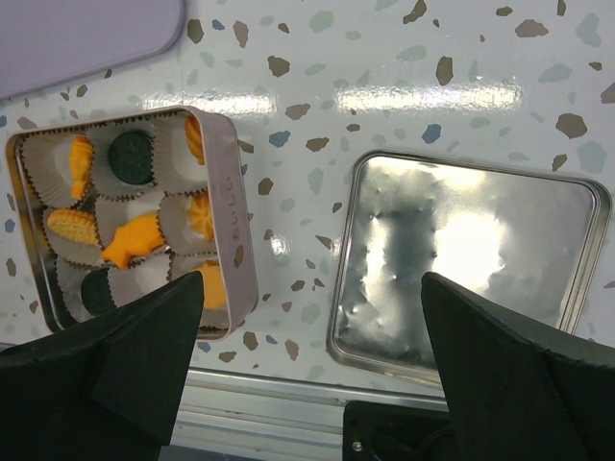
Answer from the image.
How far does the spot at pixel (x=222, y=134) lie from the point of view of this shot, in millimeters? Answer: ~294 mm.
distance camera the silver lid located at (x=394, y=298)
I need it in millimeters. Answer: ~319 mm.
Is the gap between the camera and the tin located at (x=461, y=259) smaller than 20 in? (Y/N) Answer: Y.
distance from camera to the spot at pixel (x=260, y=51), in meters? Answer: ~0.302 m.
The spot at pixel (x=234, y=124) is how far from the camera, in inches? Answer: ~12.5 in.
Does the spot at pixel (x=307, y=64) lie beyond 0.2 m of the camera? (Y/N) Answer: Y.
